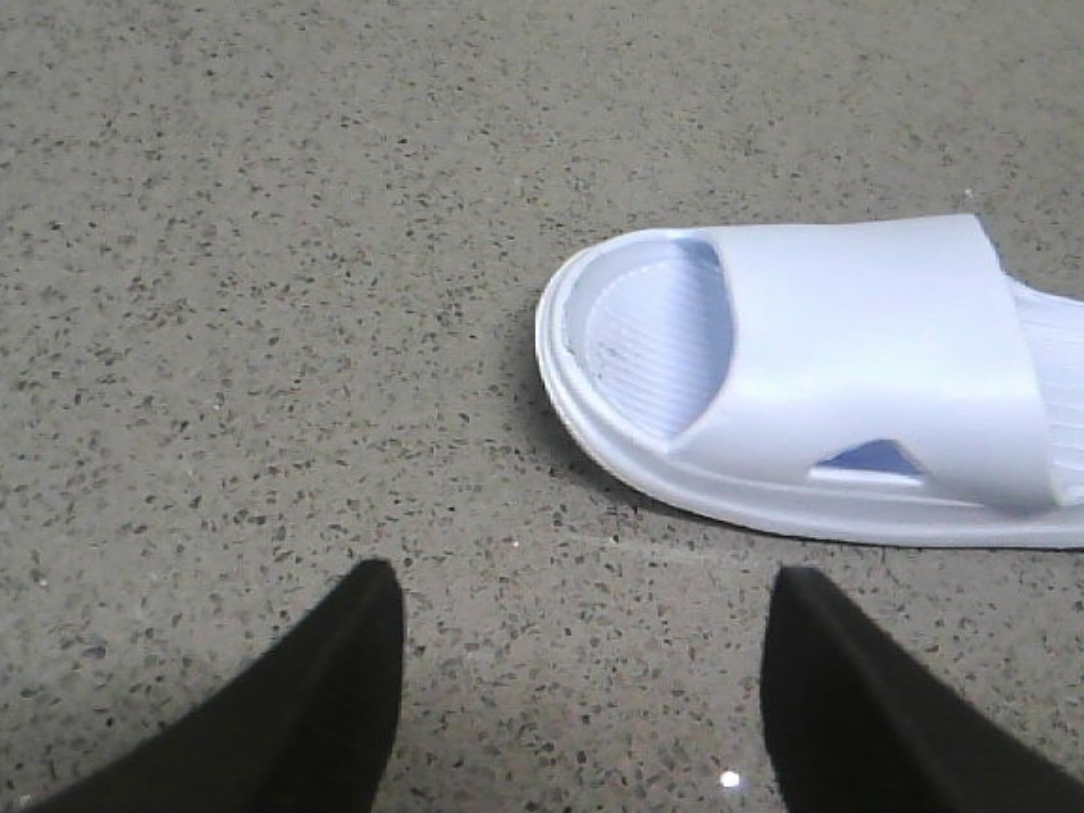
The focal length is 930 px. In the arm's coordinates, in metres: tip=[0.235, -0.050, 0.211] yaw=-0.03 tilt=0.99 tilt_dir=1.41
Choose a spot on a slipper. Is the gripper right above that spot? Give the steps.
Slipper: at (858, 383)
Spot straight below the gripper: (471, 797)
Offset right in the image ≈ 0.081 m
Offset up in the image ≈ 0.090 m
Image right, in the arm's axes = (cos(yaw), sin(yaw)) = (cos(-0.03), sin(-0.03)) = (1.000, -0.030)
Image up, in the arm's axes = (-sin(yaw), cos(yaw)) = (0.030, 1.000)
Move = offset right × image right + offset up × image up = 0.081 × (1.000, -0.030) + 0.090 × (0.030, 1.000) = (0.084, 0.088) m
Target = tip + move = (0.235, -0.050) + (0.084, 0.088) = (0.319, 0.038) m
Distance to move = √(0.084² + 0.088²) = 0.122 m
Lined up (within 0.02 m)? 0.122 ≥ 0.02, so no
